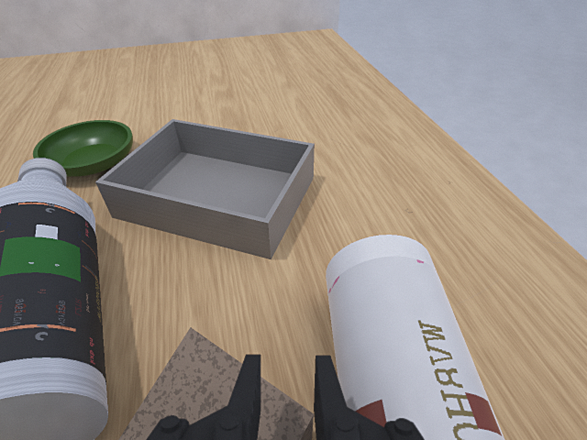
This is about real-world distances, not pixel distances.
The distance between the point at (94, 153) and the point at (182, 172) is 10 cm.
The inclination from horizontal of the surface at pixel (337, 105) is 0 deg.
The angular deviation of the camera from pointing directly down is 47 deg.
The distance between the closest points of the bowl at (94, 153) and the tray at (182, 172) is 3 cm.
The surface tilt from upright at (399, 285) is 89 deg.
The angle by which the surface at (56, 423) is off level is 90 deg.
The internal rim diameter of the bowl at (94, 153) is 8 cm.
